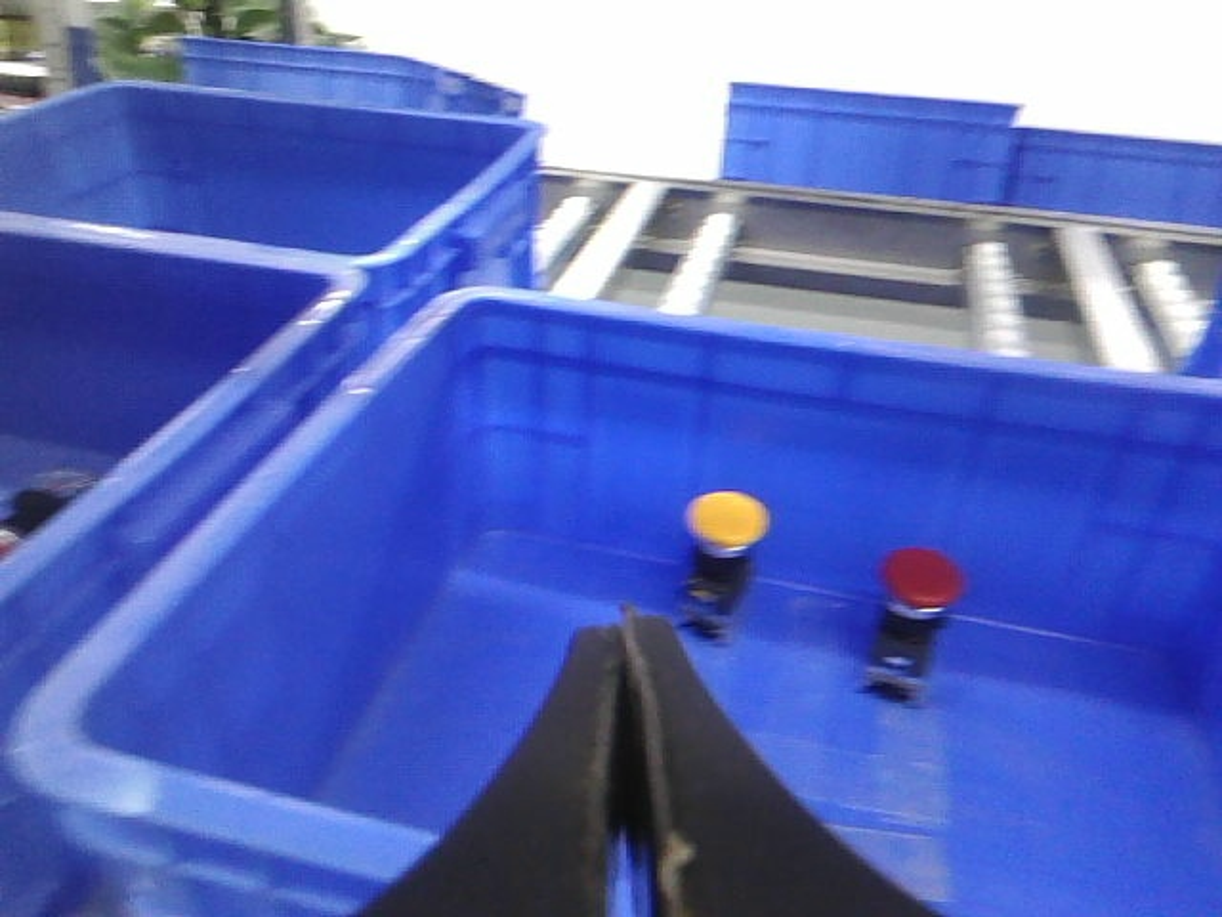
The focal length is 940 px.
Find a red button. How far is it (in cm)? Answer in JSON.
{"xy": [919, 579], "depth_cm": 45.4}
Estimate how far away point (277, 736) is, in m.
0.380
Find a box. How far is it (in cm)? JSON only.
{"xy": [804, 354], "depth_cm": 47.4}
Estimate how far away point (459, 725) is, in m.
0.468
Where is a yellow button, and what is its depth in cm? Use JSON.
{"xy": [730, 520], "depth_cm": 48.5}
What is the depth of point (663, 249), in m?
1.103
